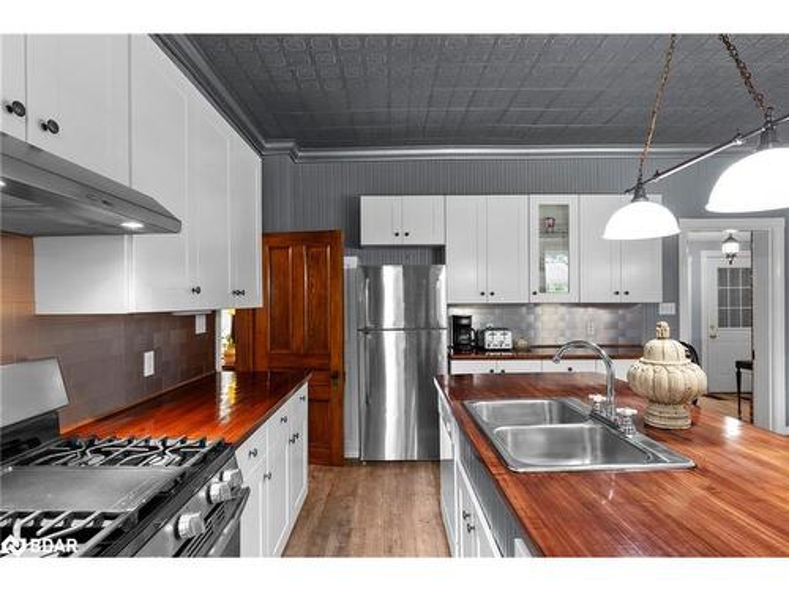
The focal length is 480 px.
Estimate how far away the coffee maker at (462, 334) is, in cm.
413.3
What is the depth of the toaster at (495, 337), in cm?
407.6
